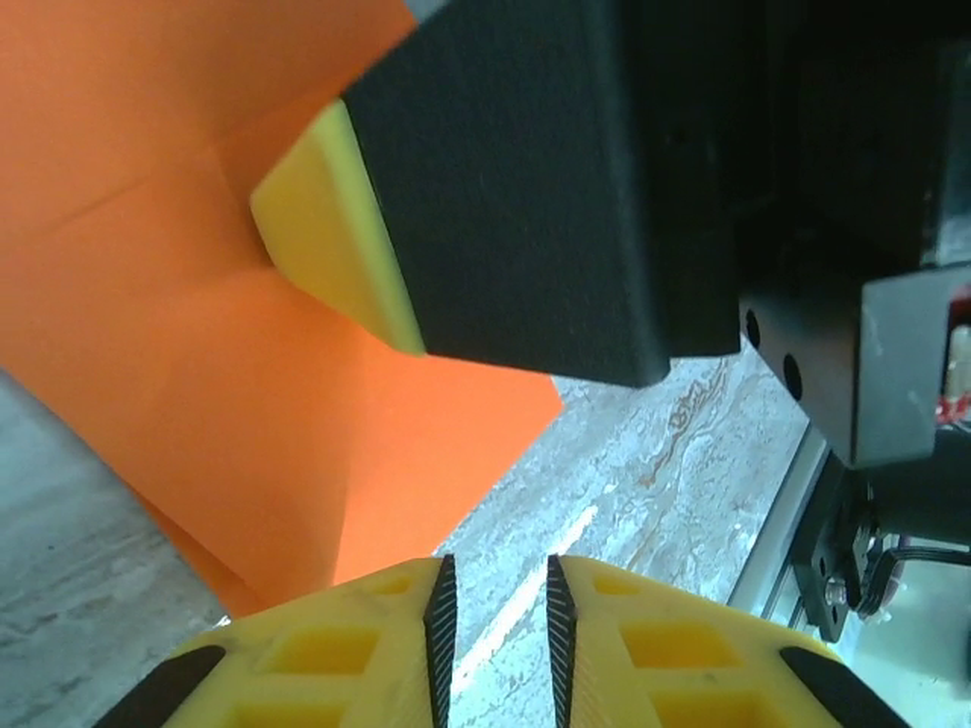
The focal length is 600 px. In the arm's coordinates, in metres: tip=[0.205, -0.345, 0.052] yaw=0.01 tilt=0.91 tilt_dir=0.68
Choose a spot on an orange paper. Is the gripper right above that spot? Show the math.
Orange paper: at (301, 455)
Where the gripper would land: (362, 546)
Offset right in the image ≈ -0.014 m
Offset up in the image ≈ 0.019 m
Image right, in the arm's axes = (cos(yaw), sin(yaw)) = (cos(0.01), sin(0.01)) = (1.000, 0.010)
Image up, in the arm's axes = (-sin(yaw), cos(yaw)) = (-0.010, 1.000)
Move = offset right × image right + offset up × image up = -0.014 × (1.000, 0.010) + 0.019 × (-0.010, 1.000) = (-0.014, 0.019) m
New position = tip + move = (0.205, -0.345) + (-0.014, 0.019) = (0.191, -0.326) m
Length of the move = √((-0.014)² + 0.019²) = 0.024 m
Lined up (within 0.02 m)? 0.024 ≥ 0.02, so no
